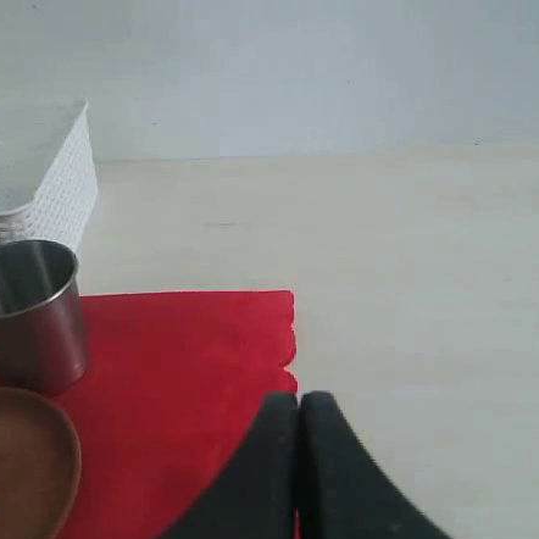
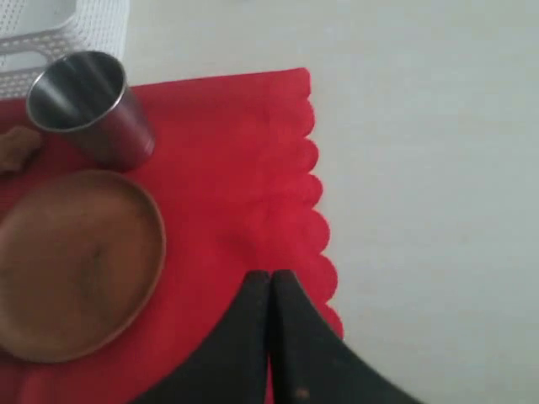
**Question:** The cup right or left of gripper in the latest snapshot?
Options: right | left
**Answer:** left

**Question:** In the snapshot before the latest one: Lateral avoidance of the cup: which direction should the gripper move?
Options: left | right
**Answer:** right

